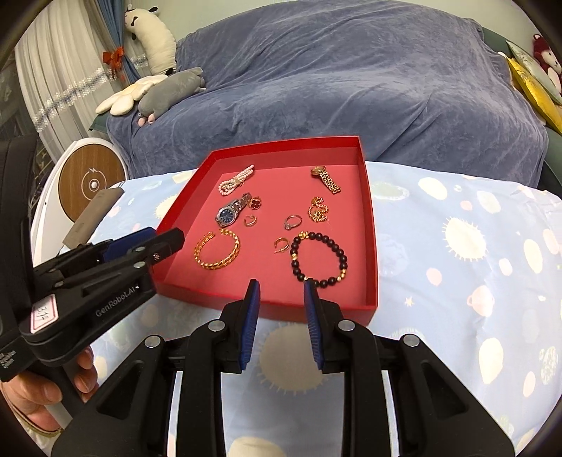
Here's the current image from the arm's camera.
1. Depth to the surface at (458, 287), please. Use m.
0.157 m
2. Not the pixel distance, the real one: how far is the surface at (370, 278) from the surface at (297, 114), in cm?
65.6 cm
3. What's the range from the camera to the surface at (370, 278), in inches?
6.5 in
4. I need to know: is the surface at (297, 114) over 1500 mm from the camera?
No
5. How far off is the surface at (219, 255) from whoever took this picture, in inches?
9.8 in
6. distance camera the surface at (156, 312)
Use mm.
210 mm
